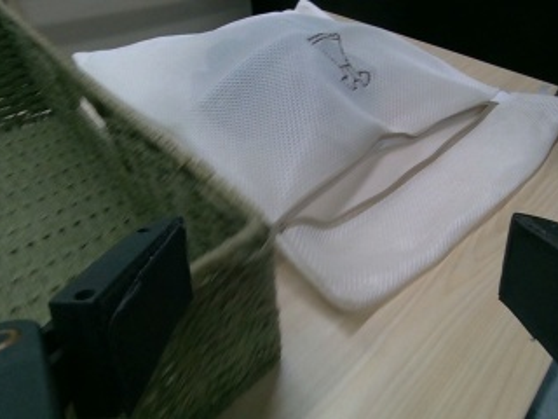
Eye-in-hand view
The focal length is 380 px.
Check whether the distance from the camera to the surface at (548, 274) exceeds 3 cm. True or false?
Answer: True
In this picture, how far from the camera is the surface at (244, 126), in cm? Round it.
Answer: 33
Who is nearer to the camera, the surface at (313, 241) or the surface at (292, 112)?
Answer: surface at (313, 241)
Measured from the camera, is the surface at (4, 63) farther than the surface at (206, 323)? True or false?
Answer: True
